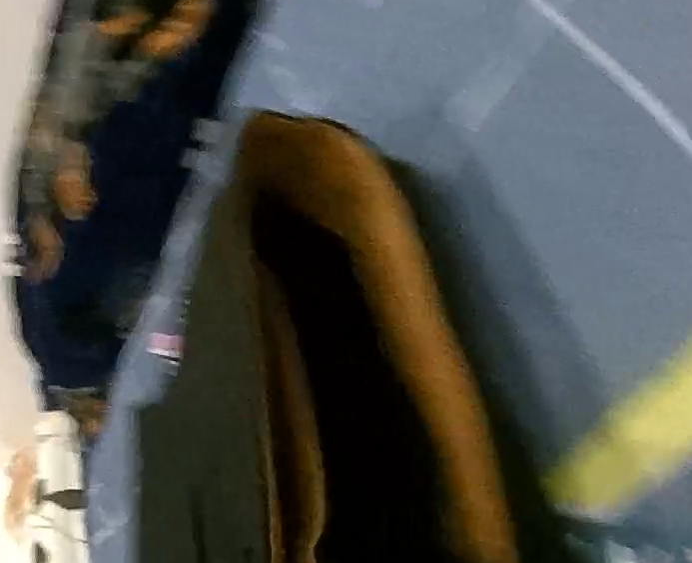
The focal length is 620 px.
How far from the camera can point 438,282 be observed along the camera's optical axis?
0.21 meters

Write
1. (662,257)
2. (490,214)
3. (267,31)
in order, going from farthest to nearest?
(267,31) → (490,214) → (662,257)

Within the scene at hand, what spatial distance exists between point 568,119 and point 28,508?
0.88m

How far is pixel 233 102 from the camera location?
1.512 feet

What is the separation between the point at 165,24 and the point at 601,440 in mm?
414

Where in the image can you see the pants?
(388, 389)

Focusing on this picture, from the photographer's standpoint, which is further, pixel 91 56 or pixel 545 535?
pixel 91 56

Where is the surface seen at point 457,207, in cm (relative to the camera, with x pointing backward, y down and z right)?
(-21.1, -2.6, 3.8)

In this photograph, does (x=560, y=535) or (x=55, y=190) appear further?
(x=55, y=190)

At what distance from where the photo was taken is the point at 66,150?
481mm

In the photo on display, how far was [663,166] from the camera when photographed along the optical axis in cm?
14.0

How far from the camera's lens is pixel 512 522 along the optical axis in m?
0.15

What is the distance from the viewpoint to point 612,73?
0.527ft

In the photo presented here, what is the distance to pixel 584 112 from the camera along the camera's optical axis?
0.17 meters

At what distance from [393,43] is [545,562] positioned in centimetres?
22.5

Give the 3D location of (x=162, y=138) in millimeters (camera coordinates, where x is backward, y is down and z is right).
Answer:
(-468, -118, -140)

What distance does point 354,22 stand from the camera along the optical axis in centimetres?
31.0

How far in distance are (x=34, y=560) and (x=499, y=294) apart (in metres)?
0.80
